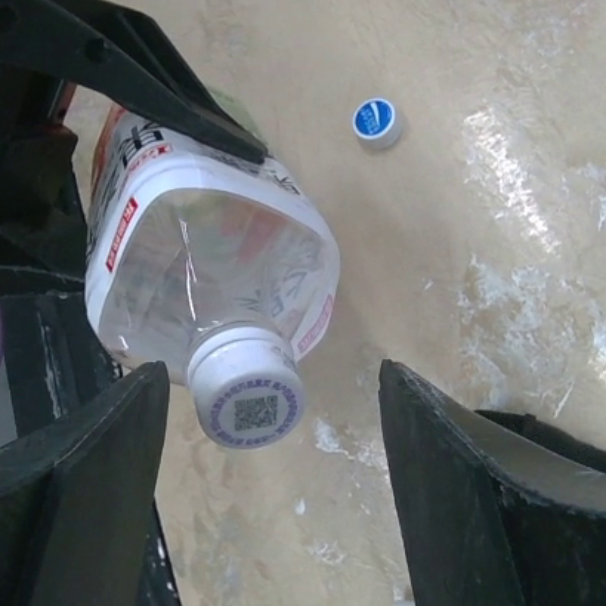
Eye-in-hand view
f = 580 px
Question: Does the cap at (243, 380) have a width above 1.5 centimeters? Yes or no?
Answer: Yes.

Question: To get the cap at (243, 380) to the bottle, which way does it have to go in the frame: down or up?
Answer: Up.

